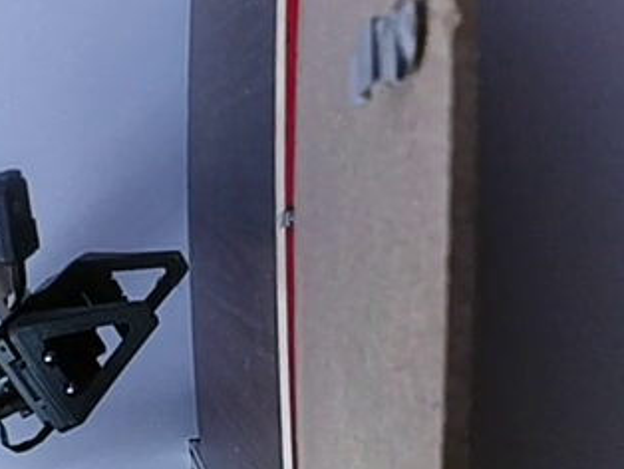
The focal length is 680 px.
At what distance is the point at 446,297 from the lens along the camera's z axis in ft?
0.195

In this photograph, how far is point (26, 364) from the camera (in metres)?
0.339

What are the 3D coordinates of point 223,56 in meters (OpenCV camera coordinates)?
(-0.080, -0.156, 0.581)

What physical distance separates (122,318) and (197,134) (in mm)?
388

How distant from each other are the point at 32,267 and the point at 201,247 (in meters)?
0.223

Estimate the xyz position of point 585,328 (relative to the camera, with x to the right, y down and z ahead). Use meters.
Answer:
(0.070, 0.025, 0.163)

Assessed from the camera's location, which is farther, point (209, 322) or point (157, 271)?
point (209, 322)

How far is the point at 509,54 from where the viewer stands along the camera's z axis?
7.43 inches

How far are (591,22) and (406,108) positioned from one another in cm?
10.9

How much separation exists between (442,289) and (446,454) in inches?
0.62

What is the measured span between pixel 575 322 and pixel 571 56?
7.0 cm

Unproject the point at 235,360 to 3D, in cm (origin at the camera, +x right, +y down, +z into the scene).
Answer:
(-6.6, 10.7, 56.5)

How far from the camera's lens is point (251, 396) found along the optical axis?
52.4 cm

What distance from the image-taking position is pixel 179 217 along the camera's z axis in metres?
0.799

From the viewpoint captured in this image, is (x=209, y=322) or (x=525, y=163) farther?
(x=209, y=322)

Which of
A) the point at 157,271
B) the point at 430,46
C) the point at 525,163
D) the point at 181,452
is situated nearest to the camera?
the point at 430,46

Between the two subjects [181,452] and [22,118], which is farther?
[181,452]

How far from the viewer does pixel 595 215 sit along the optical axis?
0.520 ft

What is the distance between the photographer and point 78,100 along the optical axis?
75.3 cm

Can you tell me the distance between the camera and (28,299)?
0.395m

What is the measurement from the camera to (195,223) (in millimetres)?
726

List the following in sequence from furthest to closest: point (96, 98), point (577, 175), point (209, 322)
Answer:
point (96, 98) > point (209, 322) > point (577, 175)

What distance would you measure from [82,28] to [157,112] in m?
0.138
